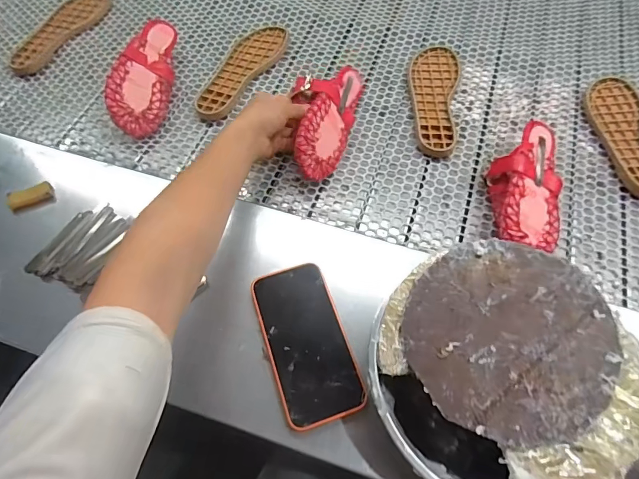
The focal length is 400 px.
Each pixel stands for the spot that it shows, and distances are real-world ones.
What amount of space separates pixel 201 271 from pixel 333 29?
52.7cm

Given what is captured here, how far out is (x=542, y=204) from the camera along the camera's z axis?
481 mm

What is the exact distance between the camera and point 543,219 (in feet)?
1.57

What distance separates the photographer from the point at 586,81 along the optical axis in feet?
2.06

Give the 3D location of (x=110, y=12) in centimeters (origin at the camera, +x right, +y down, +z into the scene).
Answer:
(-36.9, -40.1, 70.4)

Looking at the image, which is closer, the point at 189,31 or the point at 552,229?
the point at 552,229

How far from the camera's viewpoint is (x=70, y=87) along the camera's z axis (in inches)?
24.73

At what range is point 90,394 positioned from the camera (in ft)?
0.70

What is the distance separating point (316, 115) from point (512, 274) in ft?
1.00

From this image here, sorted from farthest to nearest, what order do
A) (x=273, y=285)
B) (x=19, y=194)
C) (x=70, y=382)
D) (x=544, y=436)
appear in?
1. (x=19, y=194)
2. (x=273, y=285)
3. (x=544, y=436)
4. (x=70, y=382)

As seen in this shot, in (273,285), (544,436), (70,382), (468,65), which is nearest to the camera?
(70,382)

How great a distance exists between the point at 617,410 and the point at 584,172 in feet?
1.12

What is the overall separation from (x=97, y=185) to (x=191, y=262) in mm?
266

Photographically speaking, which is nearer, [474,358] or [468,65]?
[474,358]

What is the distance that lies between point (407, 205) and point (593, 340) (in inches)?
10.02

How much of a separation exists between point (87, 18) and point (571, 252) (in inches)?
33.30

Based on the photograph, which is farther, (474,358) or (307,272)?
(307,272)

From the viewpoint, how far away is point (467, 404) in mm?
334

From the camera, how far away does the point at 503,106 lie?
2.005 feet

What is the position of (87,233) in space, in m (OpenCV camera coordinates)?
(-0.277, -0.007, 0.476)

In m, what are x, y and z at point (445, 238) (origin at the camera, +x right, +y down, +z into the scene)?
(0.161, -0.001, 0.508)

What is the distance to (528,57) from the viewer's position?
0.65 m

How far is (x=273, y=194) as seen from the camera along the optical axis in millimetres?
540
